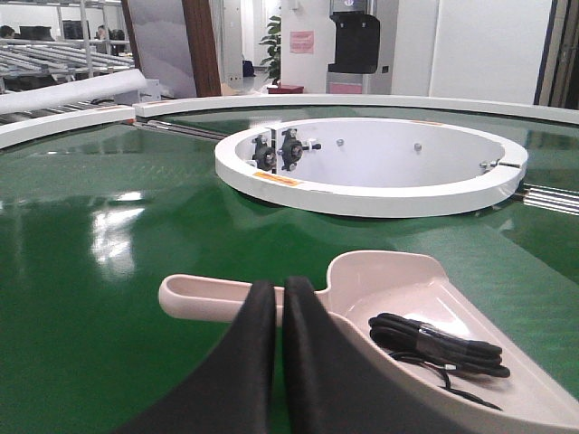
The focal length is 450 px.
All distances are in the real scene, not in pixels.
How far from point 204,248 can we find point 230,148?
13.78 inches

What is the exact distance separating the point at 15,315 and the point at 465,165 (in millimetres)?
897

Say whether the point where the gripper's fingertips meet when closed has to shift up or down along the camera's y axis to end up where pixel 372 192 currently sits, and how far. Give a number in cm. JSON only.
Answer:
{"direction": "up", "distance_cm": 3.8}

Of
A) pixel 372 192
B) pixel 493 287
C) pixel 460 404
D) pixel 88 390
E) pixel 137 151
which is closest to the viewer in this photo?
pixel 460 404

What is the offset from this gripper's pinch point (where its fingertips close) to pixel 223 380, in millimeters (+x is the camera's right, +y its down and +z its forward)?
(-9, -1, -50)

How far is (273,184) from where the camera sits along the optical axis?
0.660 metres

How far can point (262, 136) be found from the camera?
1007 millimetres

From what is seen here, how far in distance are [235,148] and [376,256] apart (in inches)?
19.53

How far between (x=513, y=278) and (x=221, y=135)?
0.862 m

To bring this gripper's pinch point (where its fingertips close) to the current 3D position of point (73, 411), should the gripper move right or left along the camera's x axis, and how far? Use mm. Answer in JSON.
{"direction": "left", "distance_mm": 140}

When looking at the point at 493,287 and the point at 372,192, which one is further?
the point at 372,192

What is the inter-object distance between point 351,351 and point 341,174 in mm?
1105

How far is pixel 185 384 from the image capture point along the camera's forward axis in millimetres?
69

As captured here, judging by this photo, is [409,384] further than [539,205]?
No

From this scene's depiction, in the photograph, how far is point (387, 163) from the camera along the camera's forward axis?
1152mm

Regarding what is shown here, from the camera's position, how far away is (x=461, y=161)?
39.70 inches

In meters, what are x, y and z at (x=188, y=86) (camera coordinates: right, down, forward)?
(-0.396, -0.504, 2.023)

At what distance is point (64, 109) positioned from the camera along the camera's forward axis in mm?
1613

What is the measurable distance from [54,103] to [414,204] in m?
1.380

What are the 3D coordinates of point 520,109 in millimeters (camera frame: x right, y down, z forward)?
(778, -279, 1423)

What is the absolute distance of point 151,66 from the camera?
2.139 m

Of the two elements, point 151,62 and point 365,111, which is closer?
point 365,111

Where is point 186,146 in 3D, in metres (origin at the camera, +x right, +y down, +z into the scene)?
(-0.209, -0.121, 1.045)

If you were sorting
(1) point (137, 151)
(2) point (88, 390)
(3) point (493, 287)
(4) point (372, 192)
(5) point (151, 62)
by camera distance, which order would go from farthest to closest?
(5) point (151, 62), (1) point (137, 151), (4) point (372, 192), (3) point (493, 287), (2) point (88, 390)

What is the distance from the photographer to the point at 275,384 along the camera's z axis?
0.350 m

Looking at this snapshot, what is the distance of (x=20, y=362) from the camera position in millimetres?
355

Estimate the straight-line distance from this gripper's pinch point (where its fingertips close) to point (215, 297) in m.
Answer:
0.192
